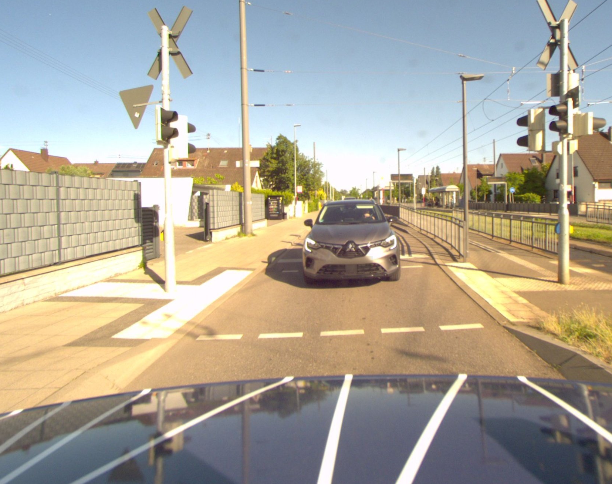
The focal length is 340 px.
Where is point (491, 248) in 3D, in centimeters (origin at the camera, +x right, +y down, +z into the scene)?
(588, 23, 1001)

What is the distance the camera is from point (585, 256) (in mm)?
8230

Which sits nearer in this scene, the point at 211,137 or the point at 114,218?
the point at 114,218

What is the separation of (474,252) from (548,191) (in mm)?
45640

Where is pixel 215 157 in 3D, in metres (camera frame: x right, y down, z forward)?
(-14.07, -13.59, 54.79)

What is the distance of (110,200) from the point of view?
717 cm

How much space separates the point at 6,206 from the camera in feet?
16.8

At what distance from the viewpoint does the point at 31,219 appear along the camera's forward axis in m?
5.51

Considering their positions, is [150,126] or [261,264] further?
[261,264]

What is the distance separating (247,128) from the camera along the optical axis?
47.3 ft

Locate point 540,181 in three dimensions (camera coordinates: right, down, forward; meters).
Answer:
(32.25, -8.21, 41.81)

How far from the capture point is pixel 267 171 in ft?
143

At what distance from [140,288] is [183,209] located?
14066 mm

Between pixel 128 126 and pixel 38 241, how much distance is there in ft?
7.35

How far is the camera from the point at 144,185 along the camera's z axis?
2021 cm

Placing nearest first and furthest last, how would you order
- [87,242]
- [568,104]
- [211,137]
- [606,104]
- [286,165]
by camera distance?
[568,104] < [87,242] < [606,104] < [286,165] < [211,137]

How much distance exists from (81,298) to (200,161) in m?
51.4

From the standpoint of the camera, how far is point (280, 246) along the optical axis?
1256 centimetres

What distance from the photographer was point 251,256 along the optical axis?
34.4ft

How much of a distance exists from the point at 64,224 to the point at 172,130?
91.3 inches

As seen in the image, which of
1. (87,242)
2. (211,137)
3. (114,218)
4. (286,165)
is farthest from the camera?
(211,137)

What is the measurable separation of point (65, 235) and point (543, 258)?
1039 cm
